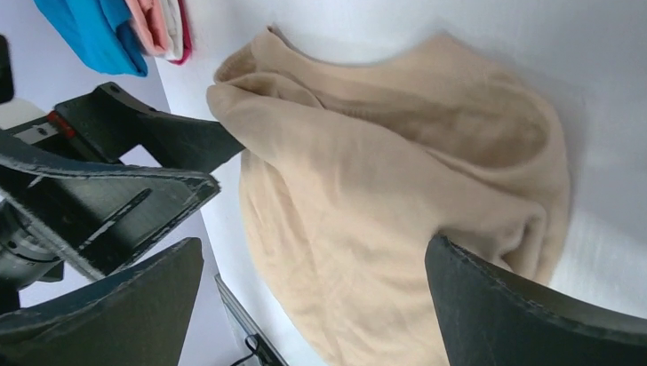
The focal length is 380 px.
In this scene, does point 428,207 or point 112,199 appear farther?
point 112,199

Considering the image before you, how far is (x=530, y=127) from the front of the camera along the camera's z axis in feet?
0.472

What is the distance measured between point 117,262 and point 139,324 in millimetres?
136

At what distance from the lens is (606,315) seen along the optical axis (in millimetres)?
74

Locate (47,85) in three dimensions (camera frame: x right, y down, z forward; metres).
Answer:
(-0.466, -0.164, 0.637)

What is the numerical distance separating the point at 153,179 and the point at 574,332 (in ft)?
0.639

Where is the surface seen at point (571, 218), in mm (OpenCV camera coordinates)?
(94, 14, 147)

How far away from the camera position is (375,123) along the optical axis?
207 mm

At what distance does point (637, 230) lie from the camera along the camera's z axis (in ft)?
0.424

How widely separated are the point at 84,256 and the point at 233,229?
0.374 meters

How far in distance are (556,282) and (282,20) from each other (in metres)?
0.222

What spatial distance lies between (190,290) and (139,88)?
625 mm

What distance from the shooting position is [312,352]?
1.498 ft

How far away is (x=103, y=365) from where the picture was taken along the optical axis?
0.257 feet

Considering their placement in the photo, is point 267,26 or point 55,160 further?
point 267,26

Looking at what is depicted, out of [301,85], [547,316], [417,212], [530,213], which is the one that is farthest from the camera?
[301,85]

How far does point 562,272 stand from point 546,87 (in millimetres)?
76

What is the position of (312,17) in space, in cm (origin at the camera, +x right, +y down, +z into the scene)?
(-0.7, -10.0, 23.3)

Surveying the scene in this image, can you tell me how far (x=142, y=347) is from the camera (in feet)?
0.314

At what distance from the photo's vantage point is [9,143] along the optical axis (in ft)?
0.646

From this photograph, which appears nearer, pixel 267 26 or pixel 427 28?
pixel 427 28

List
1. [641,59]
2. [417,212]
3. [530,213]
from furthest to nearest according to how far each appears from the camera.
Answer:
[417,212], [530,213], [641,59]

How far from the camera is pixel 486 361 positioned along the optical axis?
0.096 meters
